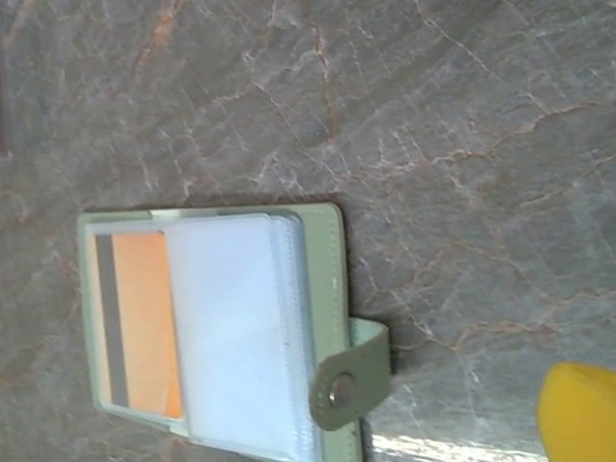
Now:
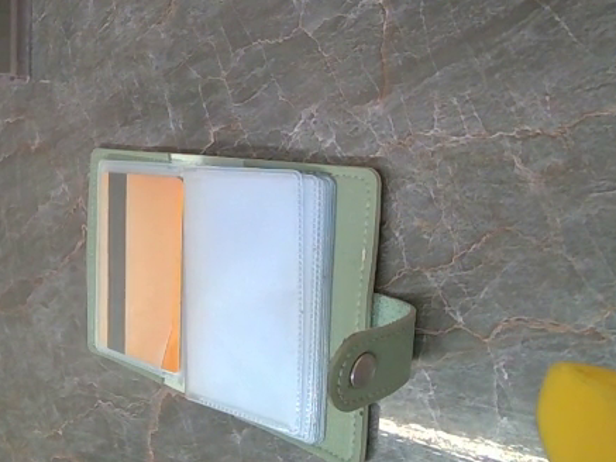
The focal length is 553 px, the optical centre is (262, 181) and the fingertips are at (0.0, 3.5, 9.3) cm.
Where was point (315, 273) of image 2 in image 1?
[293, 306]
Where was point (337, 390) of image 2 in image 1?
[319, 412]
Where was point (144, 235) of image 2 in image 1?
[134, 291]
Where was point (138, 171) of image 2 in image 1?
[122, 230]
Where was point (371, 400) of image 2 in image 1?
[355, 418]
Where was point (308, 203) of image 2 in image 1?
[278, 242]
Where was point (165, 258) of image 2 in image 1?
[156, 310]
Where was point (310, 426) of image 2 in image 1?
[309, 452]
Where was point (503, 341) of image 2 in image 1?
[469, 347]
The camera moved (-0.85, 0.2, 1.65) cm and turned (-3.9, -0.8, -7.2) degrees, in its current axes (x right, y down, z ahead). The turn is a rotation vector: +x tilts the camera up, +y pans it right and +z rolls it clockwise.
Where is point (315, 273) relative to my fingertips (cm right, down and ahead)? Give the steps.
In image 1: (293, 306)
Lens distortion: small
Corrected for the turn = (293, 306) rotated by (3.9, 0.8, 7.2) degrees = (287, 270)
Parallax in x = 287 - 315 = -28 px
Pixels from centre = 287 - 262 = 25 px
Depth = (focal length * move right - pixels from centre * move ahead) / parallax = (553 * (-0.85) - 25 * 1.65) / (-28) = (-470.05 - 41.25) / (-28) = -511.3 / (-28) = 18.3 cm
Right of the camera = (x - centre x) * depth / focal length = (315 - 262) * 18.3 / 553 = 1.8 cm
Down from the camera = (y - centre y) * depth / focal length = (273 - 181) * 18.3 / 553 = 3.0 cm
Offset = (right, down, depth) - fingertips = (1.8, 3.0, 18.3) - (0.0, 3.5, 9.3) = (1.8, -0.5, 9.0) cm
Between the fingers? no
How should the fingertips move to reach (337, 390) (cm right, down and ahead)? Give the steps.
In image 1: (319, 412)
Lens distortion: small
Corrected for the turn = (319, 412) rotated by (3.9, 0.8, 7.2) degrees = (299, 375)
Parallax in x = 299 - 337 = -38 px
Pixels from centre = 299 - 262 = 37 px
Depth = (focal length * move right - pixels from centre * move ahead) / parallax = (553 * (-0.85) - 37 * 1.65) / (-38) = (-470.05 - 61.05) / (-38) = -531.1 / (-38) = 14.0 cm
Right of the camera = (x - centre x) * depth / focal length = (337 - 262) * 14.0 / 553 = 1.9 cm
Down from the camera = (y - centre y) * depth / focal length = (390 - 181) * 14.0 / 553 = 5.3 cm
Offset = (right, down, depth) - fingertips = (1.9, 5.3, 14.0) - (0.0, 3.5, 9.3) = (1.9, 1.8, 4.7) cm
Between the fingers? no
